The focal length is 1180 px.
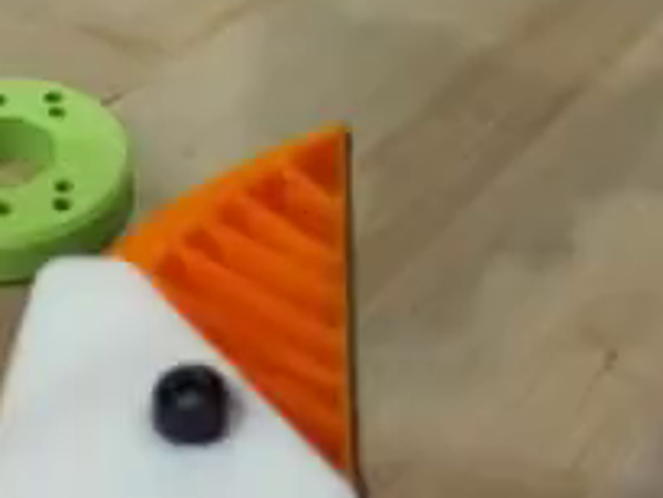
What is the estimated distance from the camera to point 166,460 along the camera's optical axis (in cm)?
12.8

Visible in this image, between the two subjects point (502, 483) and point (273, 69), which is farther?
point (273, 69)

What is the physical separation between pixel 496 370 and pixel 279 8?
21.5cm

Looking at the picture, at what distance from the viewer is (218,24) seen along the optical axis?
0.499m

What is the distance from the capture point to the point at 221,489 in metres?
0.125

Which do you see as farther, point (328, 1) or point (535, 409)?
point (328, 1)

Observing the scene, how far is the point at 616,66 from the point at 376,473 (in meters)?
0.247

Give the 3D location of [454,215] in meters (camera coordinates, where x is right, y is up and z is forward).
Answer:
(0.045, 0.013, 0.427)

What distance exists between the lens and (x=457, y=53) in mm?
505

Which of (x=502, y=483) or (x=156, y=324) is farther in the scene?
(x=502, y=483)

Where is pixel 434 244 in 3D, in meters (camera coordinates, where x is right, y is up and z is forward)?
(0.037, 0.002, 0.415)

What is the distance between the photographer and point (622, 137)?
0.473 meters

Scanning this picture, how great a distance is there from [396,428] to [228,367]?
0.221 metres

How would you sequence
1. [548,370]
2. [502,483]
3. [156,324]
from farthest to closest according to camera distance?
[548,370] → [502,483] → [156,324]

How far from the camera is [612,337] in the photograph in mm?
392

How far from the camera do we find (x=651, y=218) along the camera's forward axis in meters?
0.438

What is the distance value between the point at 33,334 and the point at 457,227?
29.3 centimetres

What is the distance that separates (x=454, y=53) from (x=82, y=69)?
0.158 meters

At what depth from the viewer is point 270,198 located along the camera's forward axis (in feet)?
0.571

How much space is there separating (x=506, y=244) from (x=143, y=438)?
11.85 inches

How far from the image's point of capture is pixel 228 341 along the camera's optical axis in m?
0.150

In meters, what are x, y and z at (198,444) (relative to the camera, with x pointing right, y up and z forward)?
(-0.014, -0.021, 0.130)

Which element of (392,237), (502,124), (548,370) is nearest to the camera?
(548,370)
